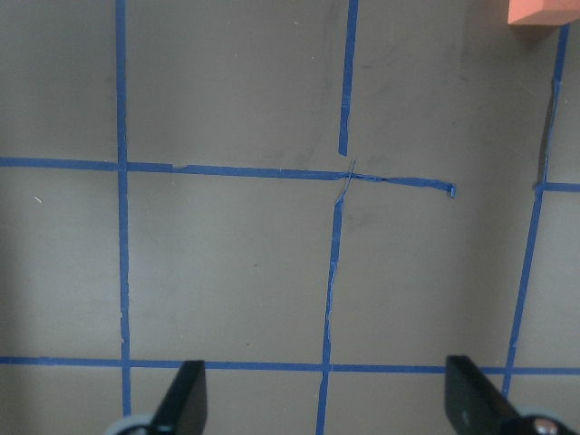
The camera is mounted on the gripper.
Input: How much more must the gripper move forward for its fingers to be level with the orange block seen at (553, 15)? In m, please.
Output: About 0.287 metres along the axis.
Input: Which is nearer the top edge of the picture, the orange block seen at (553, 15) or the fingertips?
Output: The orange block seen at (553, 15) is closer to the top edge than the fingertips.
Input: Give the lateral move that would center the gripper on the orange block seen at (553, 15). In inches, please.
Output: About 9.7 inches to the right, I think.
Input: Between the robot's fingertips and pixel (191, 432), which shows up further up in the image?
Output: In the image, the robot's fingertips appear further up.
